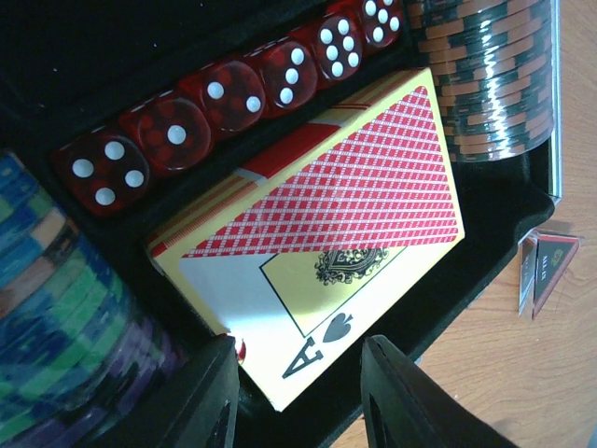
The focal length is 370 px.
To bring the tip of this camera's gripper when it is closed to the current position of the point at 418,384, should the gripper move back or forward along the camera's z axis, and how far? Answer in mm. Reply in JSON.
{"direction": "back", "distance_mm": 30}

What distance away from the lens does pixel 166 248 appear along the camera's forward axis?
77 mm

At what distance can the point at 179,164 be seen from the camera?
8.1 cm

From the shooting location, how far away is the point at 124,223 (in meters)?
0.080

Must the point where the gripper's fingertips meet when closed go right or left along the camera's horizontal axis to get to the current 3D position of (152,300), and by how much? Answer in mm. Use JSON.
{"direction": "left", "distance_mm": 36}

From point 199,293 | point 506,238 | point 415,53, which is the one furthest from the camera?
point 506,238

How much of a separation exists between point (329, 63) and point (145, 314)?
0.249ft

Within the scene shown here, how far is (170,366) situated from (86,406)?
0.069 ft

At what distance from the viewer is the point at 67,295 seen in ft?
0.204

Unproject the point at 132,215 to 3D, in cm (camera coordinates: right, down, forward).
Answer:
(-3.6, -0.2, 8.1)

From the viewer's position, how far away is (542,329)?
274 millimetres

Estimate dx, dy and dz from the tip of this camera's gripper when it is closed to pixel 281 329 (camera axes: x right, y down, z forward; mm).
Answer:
(-5, -7, 3)

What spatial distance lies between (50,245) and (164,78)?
1.63 inches

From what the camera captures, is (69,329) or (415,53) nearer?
(69,329)

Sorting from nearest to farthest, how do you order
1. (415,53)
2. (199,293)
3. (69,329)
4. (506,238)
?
(69,329) → (199,293) → (415,53) → (506,238)

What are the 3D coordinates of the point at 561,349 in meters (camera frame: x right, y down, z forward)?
(0.226, 0.106, 0.308)

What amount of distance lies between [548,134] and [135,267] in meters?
0.128

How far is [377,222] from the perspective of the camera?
0.346ft

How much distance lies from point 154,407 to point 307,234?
51 millimetres

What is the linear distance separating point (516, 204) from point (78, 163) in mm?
152

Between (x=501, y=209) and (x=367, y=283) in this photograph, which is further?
(x=501, y=209)

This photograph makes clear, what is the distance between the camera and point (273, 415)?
0.116 meters

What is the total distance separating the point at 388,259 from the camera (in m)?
0.113

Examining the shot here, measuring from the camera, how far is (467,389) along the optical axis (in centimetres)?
23.5

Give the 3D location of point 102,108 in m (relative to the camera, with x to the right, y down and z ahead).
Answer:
(-0.039, -0.024, 0.073)

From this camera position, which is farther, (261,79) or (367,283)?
(367,283)

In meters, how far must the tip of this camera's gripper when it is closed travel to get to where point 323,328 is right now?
0.014
